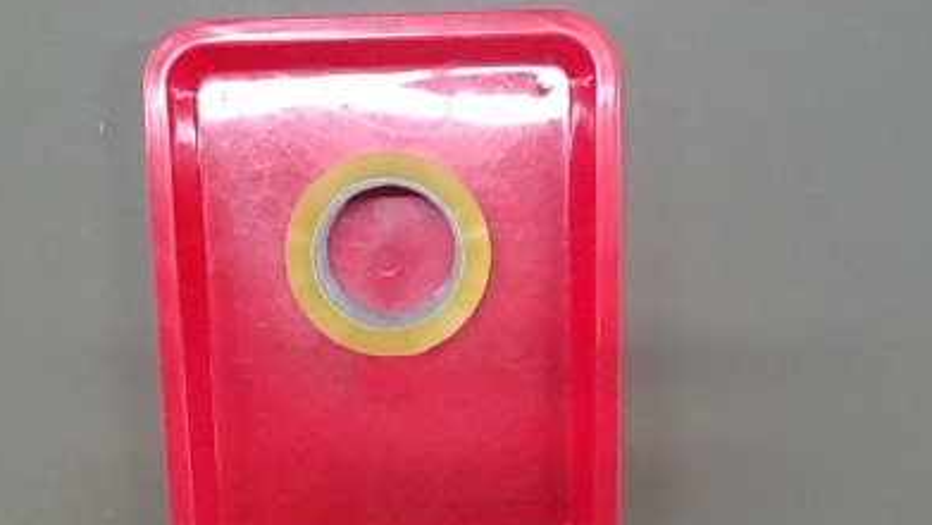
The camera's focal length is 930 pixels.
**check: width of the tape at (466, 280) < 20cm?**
Yep.

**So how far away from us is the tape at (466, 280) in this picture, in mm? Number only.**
504

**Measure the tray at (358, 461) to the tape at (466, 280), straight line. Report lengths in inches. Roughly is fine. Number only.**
6

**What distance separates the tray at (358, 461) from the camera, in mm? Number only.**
571

